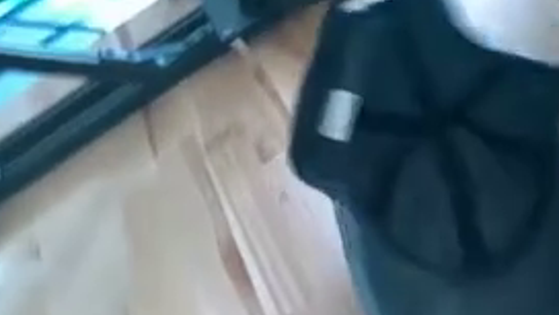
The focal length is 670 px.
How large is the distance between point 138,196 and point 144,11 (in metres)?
0.297

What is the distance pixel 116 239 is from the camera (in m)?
0.624

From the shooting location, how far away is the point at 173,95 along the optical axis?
2.377 feet

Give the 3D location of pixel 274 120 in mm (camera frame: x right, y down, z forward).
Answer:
(-2, -32, 616)

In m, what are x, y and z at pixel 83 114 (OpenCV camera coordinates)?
(-0.196, -0.042, 0.757)

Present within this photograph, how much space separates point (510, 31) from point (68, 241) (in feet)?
1.426

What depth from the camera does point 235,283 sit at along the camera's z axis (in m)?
0.517

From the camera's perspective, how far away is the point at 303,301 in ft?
1.548

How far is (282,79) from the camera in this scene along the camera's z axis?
0.648m

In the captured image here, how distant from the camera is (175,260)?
567mm

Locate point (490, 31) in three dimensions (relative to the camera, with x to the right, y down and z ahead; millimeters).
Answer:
(174, -105, 545)

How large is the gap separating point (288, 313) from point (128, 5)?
0.544m

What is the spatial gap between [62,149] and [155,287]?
9.80 inches

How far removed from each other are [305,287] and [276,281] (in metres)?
0.026

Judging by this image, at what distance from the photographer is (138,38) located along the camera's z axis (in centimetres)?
82.6

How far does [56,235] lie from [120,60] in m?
0.177

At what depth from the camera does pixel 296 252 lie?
50.4 cm

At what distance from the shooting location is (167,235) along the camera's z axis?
0.590 meters
